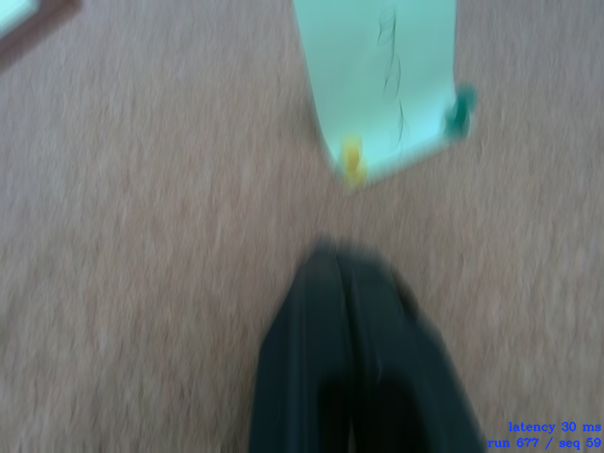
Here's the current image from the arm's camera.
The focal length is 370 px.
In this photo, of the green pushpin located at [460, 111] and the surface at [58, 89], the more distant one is the surface at [58, 89].
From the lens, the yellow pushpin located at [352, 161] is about eleven centimetres away.
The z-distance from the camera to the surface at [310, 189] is twelve centimetres.
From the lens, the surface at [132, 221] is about twelve centimetres away.
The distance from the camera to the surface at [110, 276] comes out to eleven centimetres.
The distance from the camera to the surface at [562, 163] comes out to twelve centimetres.
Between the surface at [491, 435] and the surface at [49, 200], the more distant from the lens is the surface at [49, 200].
